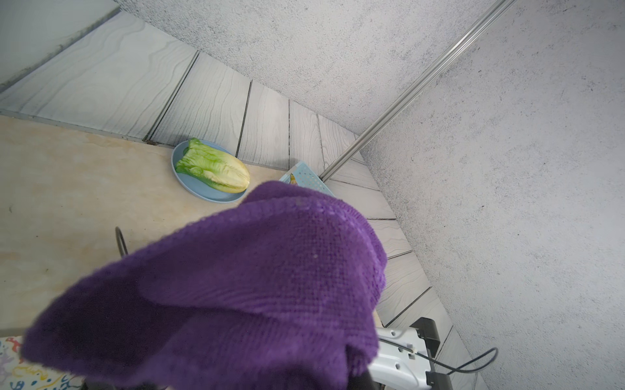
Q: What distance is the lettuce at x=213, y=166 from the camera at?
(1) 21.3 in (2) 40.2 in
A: 1
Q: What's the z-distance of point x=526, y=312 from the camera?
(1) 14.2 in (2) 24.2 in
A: 2
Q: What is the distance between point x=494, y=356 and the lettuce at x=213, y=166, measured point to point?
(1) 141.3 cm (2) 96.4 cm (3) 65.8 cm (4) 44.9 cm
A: 2
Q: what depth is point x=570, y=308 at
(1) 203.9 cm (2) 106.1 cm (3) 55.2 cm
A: 3
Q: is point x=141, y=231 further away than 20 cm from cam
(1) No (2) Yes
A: 2
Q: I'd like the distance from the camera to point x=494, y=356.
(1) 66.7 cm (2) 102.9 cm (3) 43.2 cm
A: 1
